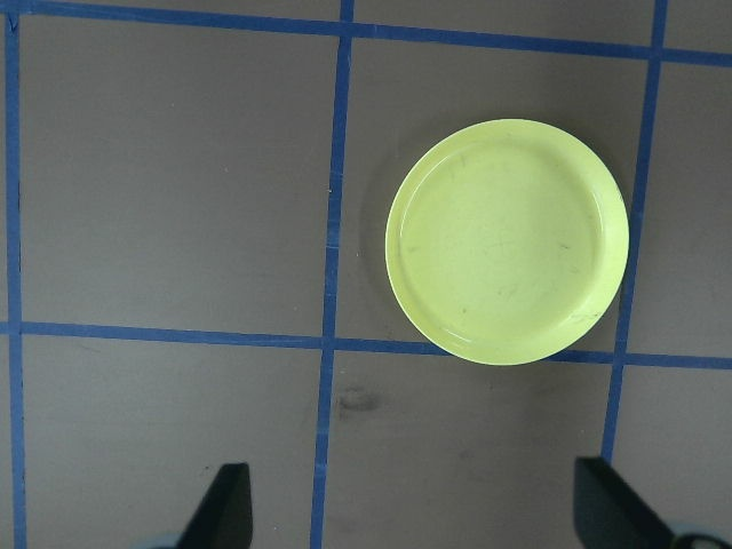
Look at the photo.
[INFO] the spot at pixel (319, 246) range from camera (cm): 41.2
[INFO] the spot at pixel (111, 229) camera depth (cm): 40.5
[INFO] the spot at pixel (201, 295) observed depth (cm): 41.5
[INFO] est. distance the spot at pixel (670, 420) to the spot at pixel (253, 476) (cm): 35.2
